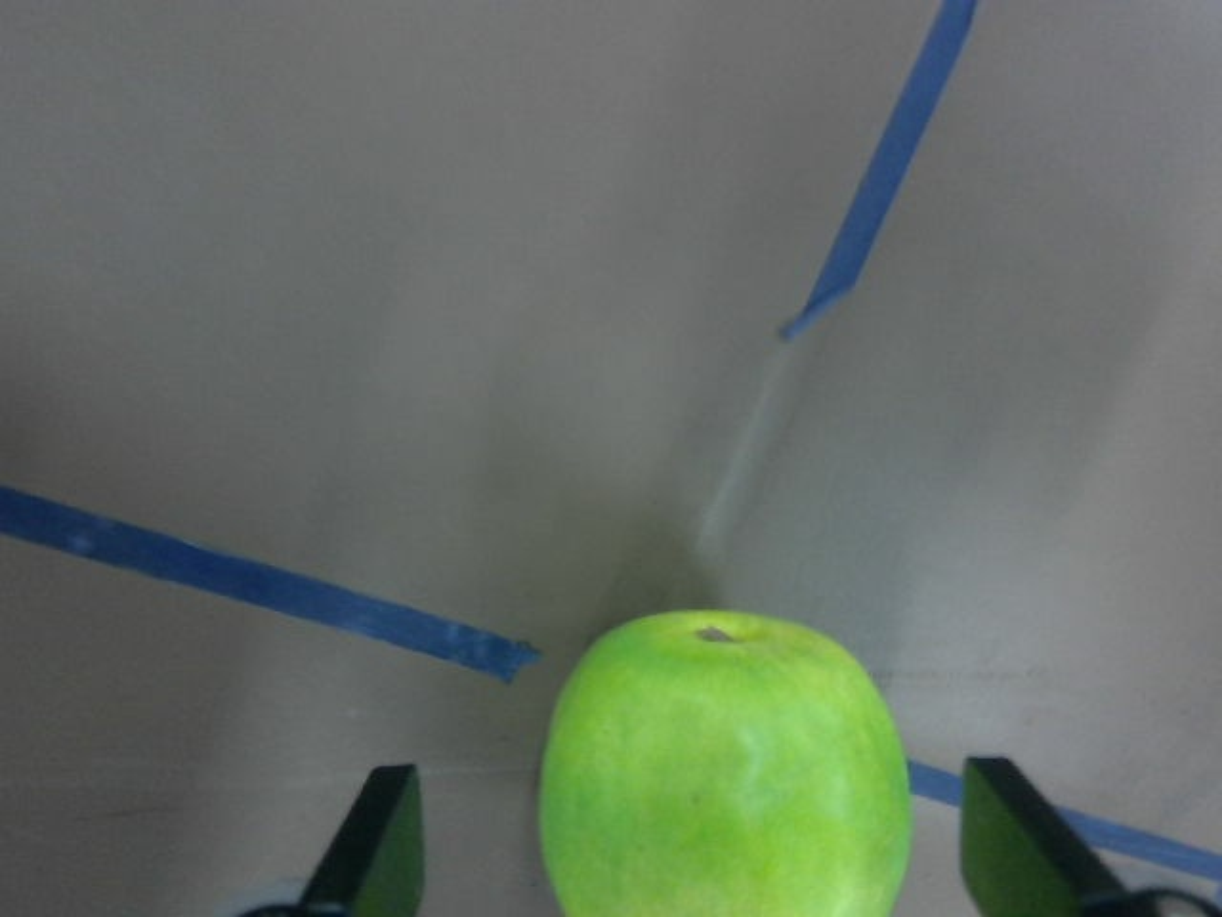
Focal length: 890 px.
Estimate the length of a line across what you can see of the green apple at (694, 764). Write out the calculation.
Real size ≈ 8.0 cm
Endpoints: (543, 764), (905, 764)
Size in the image = 905 − 543 = 362 px
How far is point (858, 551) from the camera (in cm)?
23.9
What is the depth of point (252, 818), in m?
0.213
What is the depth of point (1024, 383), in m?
0.240
